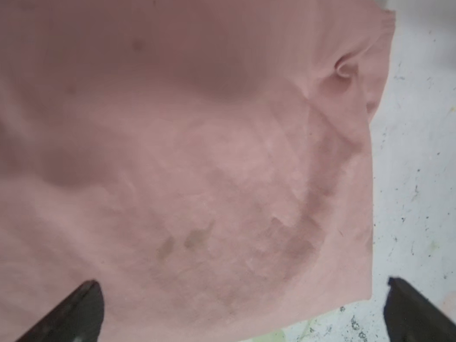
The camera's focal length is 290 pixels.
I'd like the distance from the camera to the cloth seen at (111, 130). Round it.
13 centimeters

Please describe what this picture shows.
A wrinkled pink cloth with a few faint stains lies on a marked white surface, with dark gripper fingertips visible at the lower edges.

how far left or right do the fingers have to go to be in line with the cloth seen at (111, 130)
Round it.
6 centimeters left

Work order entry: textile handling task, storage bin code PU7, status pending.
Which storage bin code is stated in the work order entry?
The stated storage bin code is PU7.

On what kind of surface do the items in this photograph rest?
A white, speckled and stained surface.

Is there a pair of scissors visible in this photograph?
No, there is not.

